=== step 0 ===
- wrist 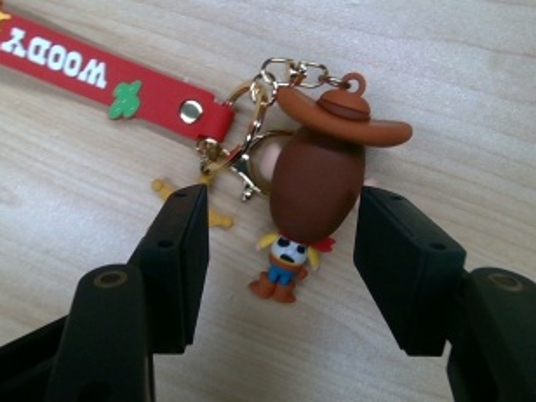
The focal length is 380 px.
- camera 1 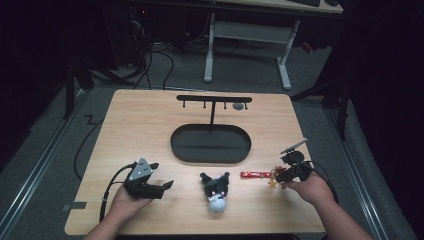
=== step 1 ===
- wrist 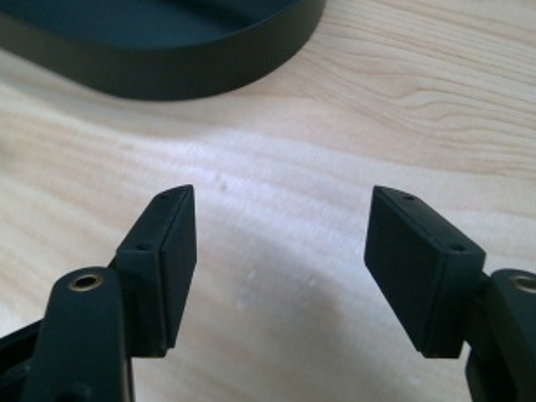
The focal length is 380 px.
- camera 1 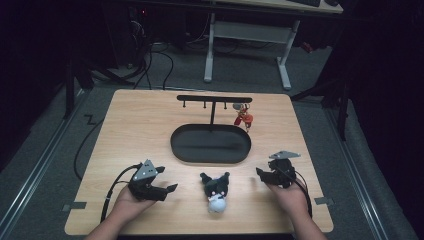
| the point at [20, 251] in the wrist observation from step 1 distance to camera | 0.128m |
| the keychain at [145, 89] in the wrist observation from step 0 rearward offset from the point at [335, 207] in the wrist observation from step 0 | 0.029m |
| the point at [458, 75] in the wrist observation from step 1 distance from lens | 0.170m |
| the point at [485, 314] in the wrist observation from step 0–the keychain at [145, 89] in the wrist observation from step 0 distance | 0.112m |
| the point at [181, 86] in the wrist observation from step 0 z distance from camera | 0.123m |
